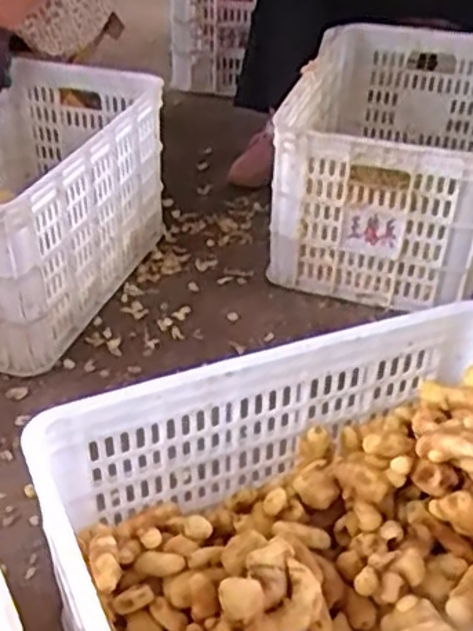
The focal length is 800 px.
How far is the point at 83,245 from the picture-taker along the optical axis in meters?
1.240

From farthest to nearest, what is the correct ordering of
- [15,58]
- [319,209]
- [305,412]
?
[15,58]
[319,209]
[305,412]

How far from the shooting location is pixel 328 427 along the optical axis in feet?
2.928

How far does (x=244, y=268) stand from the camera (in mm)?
1448

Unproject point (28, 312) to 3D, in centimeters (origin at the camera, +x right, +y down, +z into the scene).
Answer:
(-29.7, -0.4, 112.4)

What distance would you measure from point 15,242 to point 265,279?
50.0 centimetres

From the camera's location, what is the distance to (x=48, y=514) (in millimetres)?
725

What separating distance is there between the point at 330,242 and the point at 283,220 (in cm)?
8.6

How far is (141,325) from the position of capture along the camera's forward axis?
1.307 m

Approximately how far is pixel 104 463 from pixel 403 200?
0.687 m

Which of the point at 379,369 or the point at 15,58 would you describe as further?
the point at 15,58

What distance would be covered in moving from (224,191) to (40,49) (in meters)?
0.477

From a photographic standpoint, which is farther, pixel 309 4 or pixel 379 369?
pixel 309 4

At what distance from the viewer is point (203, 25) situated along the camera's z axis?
201.7 cm

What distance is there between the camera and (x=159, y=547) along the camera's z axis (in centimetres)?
79.4

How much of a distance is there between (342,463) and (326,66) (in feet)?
2.875

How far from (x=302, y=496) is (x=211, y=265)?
0.691m

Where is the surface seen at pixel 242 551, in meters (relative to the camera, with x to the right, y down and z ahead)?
(0.006, 0.232, 0.767)

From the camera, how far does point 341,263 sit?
1.346 m

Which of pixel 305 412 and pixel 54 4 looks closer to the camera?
pixel 305 412

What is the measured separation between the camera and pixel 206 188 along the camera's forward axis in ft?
5.926

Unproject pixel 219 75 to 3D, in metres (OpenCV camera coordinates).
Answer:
(-0.046, -0.604, 2.109)

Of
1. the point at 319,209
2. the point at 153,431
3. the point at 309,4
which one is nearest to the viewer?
the point at 153,431
